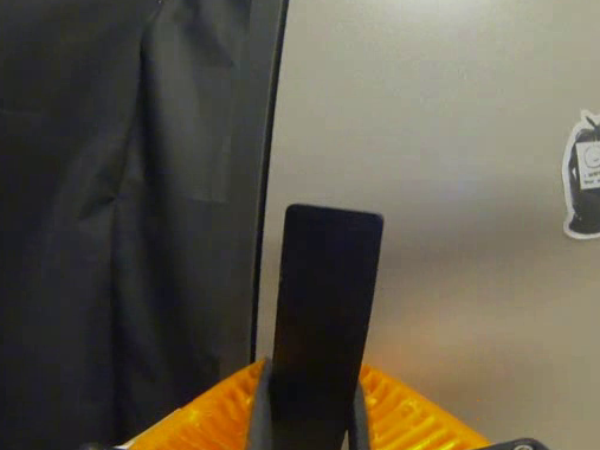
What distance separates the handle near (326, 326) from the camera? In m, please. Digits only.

0.108

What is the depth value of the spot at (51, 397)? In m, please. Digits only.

0.728

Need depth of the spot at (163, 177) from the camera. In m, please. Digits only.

0.900

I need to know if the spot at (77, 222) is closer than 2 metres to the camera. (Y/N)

Y

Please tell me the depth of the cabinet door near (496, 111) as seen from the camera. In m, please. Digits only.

0.122

